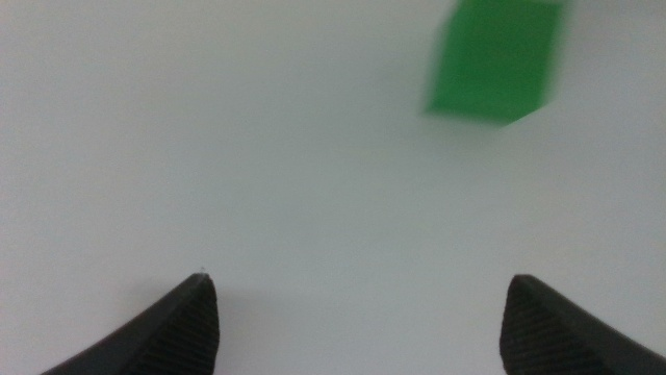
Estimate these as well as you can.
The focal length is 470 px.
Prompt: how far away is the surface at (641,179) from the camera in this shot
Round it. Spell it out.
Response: Twenty-seven centimetres

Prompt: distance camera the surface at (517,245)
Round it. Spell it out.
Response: Twenty-seven centimetres

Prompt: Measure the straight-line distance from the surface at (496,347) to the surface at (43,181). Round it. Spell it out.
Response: Twenty-seven centimetres

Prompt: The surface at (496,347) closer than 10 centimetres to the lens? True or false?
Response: False

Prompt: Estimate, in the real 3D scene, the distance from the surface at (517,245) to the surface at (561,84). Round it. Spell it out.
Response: Ten centimetres

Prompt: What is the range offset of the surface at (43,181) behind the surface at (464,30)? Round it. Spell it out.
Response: Five centimetres

